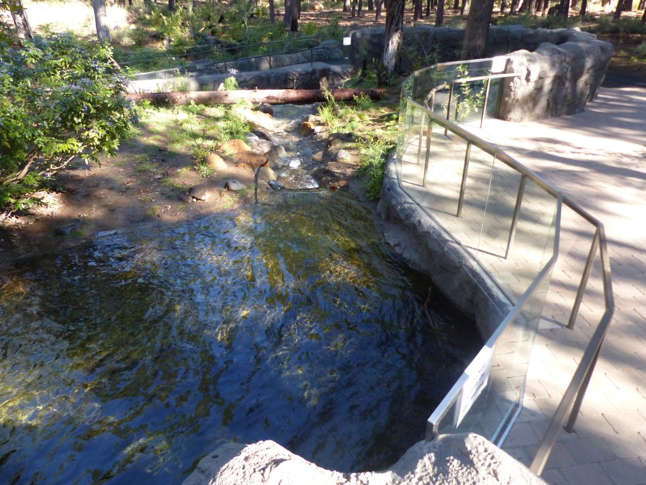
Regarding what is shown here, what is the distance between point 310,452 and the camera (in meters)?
4.43

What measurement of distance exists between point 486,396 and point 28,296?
6187 millimetres

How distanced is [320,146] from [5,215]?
6914 mm

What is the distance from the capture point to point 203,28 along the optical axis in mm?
28000

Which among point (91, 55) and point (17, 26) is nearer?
point (91, 55)

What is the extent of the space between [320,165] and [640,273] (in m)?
7.07

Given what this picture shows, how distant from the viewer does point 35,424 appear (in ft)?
15.3

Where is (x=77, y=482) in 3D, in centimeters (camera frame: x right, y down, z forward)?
(-214, 209, 412)

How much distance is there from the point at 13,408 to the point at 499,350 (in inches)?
186

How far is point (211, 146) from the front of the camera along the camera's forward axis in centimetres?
1102

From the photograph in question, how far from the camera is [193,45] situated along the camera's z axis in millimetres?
24344

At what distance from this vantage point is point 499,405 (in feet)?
11.8

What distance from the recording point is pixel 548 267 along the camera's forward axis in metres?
3.69

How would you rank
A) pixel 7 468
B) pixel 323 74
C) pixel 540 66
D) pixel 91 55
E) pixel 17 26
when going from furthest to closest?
pixel 323 74 > pixel 17 26 > pixel 540 66 > pixel 91 55 > pixel 7 468

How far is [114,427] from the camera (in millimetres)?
4609

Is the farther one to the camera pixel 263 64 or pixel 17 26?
pixel 263 64

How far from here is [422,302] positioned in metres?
6.55

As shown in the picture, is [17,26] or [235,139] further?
[17,26]

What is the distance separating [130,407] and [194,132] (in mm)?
8508

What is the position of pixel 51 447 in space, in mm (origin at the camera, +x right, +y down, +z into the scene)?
(-2539, 1914, 4422)

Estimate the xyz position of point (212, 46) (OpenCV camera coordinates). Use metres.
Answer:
(-5.71, -10.17, 24.55)

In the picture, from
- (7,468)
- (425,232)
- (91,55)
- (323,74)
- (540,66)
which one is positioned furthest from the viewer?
(323,74)

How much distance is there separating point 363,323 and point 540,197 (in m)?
2.64
